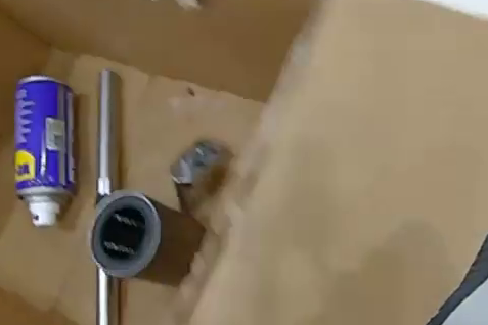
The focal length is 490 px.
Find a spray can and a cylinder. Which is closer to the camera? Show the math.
Spray can: at (42, 142), depth ~ 36.9 cm
Cylinder: at (125, 237), depth ~ 30.9 cm
Comparison: 30.9 < 36.9
Closer: cylinder
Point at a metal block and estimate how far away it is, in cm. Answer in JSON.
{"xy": [195, 163], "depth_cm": 33.3}
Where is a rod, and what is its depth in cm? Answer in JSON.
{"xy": [104, 304], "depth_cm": 35.9}
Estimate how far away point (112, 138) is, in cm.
39.0
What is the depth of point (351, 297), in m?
0.153
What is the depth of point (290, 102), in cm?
16.5
